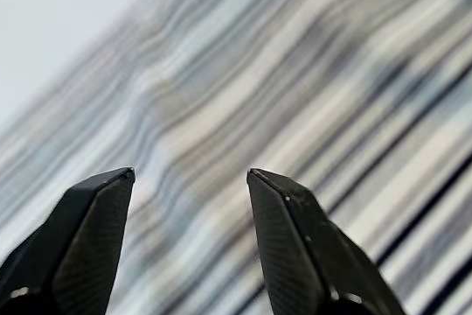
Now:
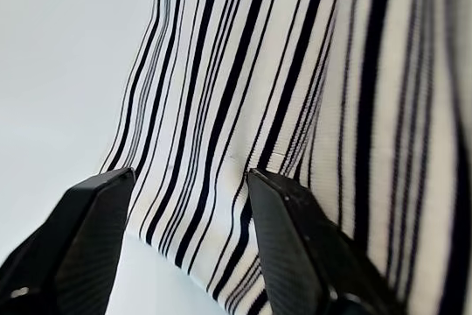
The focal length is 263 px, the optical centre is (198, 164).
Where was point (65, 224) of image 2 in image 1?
on the gripper
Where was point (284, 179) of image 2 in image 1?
on the gripper
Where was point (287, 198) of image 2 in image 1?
on the gripper
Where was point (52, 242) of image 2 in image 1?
on the gripper
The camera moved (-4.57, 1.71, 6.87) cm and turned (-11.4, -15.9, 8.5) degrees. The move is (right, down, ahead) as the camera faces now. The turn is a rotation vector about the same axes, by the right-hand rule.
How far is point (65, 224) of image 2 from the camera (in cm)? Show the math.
In image 1: it moves with the camera, so can't triangulate
Estimated depth ~ 6.2 cm
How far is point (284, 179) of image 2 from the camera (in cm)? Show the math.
In image 1: it moves with the camera, so can't triangulate
Estimated depth ~ 8.0 cm
